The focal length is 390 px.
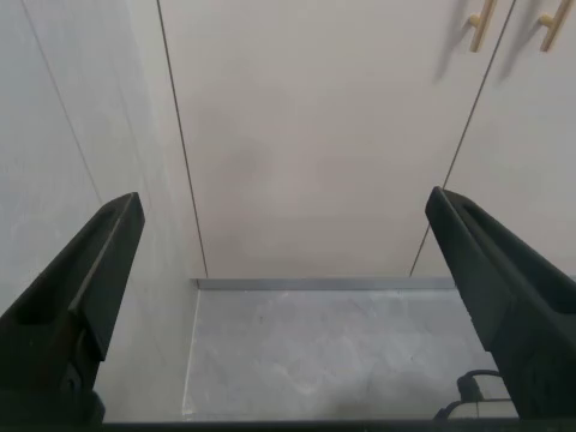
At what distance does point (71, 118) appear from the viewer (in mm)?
278

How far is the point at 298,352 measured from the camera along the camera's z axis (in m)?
0.747

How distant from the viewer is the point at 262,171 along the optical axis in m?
0.578

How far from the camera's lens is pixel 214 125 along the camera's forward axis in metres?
0.520

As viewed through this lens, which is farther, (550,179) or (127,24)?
(550,179)

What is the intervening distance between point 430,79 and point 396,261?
1.165 feet

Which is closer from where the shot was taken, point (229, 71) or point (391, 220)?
point (229, 71)

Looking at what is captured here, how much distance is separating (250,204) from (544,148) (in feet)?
1.454

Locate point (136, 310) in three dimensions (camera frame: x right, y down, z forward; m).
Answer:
(-0.173, 0.107, 0.429)

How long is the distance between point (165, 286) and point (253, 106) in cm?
28.4

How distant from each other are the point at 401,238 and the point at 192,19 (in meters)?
0.481

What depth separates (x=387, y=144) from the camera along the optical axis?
0.561 meters

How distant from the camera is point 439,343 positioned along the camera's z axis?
2.542 ft

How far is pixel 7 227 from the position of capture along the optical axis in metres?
0.208

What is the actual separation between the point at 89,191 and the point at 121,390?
0.214m

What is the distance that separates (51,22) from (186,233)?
446 mm

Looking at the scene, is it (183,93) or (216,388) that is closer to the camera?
(183,93)

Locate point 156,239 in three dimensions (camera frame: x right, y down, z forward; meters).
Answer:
(-0.177, 0.031, 0.513)

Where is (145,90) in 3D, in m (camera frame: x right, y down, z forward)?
(-0.178, -0.157, 0.476)

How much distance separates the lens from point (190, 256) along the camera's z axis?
70.8 cm

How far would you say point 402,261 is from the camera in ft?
2.446
